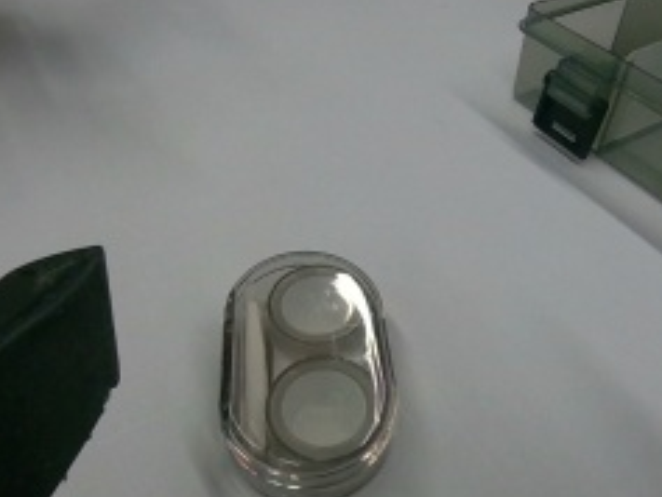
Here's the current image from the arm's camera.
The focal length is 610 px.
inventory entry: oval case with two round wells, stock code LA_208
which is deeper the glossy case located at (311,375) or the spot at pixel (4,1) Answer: The spot at pixel (4,1)
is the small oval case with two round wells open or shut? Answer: it looks shut, with its lid on.
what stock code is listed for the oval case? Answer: LA_208
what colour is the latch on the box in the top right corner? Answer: the latch is black.
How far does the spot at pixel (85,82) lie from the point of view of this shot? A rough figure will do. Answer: 27 centimetres
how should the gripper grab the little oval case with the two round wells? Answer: gently, by its two long sides
